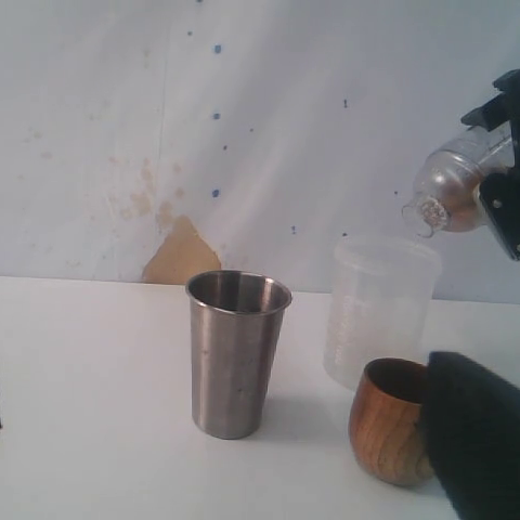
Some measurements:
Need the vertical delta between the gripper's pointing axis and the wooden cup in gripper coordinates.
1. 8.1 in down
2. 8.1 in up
1
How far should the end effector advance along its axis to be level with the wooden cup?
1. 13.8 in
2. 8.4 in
2
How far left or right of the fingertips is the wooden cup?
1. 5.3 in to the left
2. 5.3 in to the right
2
